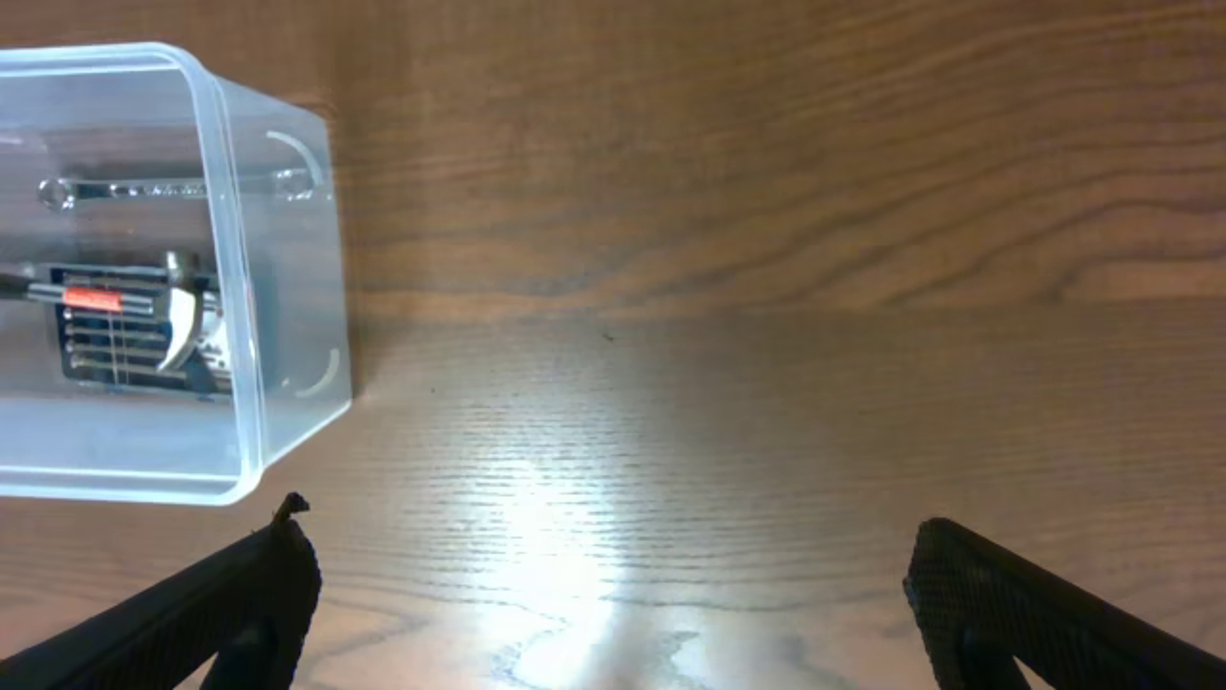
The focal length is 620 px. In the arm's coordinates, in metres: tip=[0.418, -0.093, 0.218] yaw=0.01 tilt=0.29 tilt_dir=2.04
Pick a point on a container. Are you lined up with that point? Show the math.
Container: pixel (125, 432)
Spot straight below the gripper: (670, 338)
Error right in the image ≈ -0.310 m
Error up in the image ≈ -0.060 m
Image right, in the arm's axes = (cos(yaw), sin(yaw)) = (cos(0.01), sin(0.01)) = (1.000, 0.010)
Image up, in the arm's axes = (-sin(yaw), cos(yaw)) = (-0.010, 1.000)
Move = error right · image right + error up · image up = -0.310 · (1.000, 0.010) + (-0.060) · (-0.010, 1.000) = (-0.309, -0.063) m
New position = tip + move = (0.418, -0.093) + (-0.309, -0.063) = (0.109, -0.156) m
Length of the move = √((-0.309)² + (-0.063)²) = 0.315 m
Lined up (within 0.02 m)? 0.315 ≥ 0.02, so no
